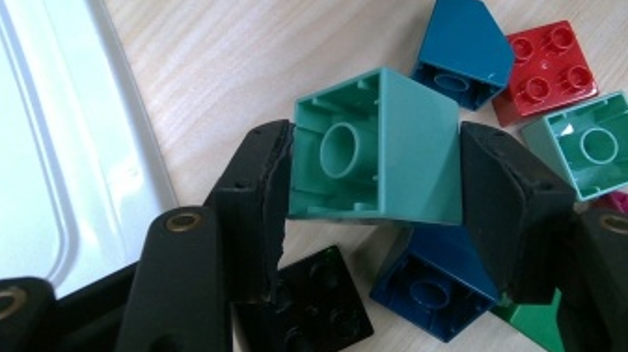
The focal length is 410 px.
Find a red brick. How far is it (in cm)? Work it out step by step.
Location: (541, 73)
Opposite edges: (523, 31), (550, 110)
Span in the image = √((550 − 523)² + (110 − 31)²) = 83 px
Actual span ≈ 3.2 cm
Distance = focal length × actual span / span in the image = 410 × 3.2 / 83 = 15.8 cm
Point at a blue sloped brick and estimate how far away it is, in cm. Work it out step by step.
Location: (463, 41)
Opposite edges: (426, 34), (512, 63)
Span in the image = √((512 − 426)² + (63 − 34)²) = 91 px
Actual span ≈ 3.1 cm
Distance = focal length × actual span / span in the image = 410 × 3.1 / 91 = 14.0 cm
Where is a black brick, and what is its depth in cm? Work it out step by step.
Location: (314, 293)
Opposite edges: (246, 337), (355, 289)
Span in the image = √((355 − 246)² + (337 − 289)²) = 119 px
Actual span ≈ 4.0 cm
Distance = focal length × actual span / span in the image = 410 × 4.0 / 119 = 13.8 cm
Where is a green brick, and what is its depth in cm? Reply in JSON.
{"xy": [528, 317], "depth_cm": 12.0}
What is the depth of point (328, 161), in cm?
10.2
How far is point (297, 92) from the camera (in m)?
0.170
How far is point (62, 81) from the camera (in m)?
0.164
